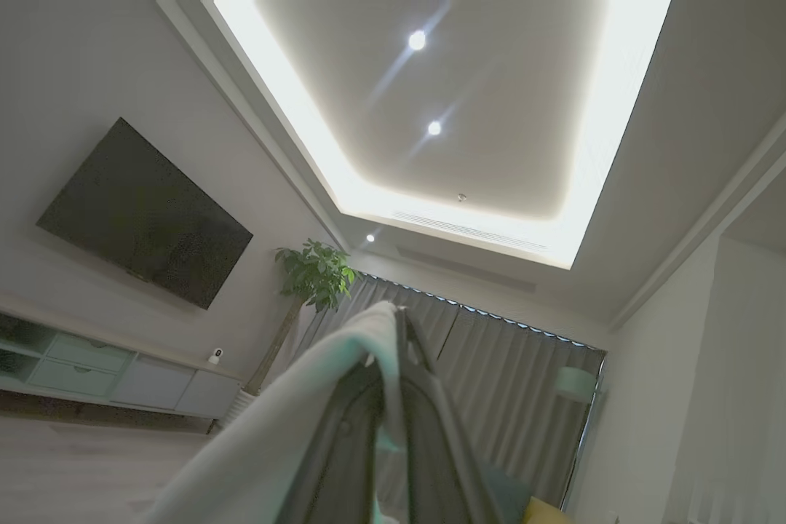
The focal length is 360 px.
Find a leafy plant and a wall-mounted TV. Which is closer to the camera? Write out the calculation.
Leafy plant: at (314, 273), depth ≈ 346.4 cm
Wall-mounted TV: at (143, 215), depth ≈ 220.5 cm
Compare the depths: 220.5 < 346.4
Answer: wall-mounted TV
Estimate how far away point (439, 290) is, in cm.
402.2
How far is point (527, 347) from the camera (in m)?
3.571
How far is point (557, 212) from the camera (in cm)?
253.1
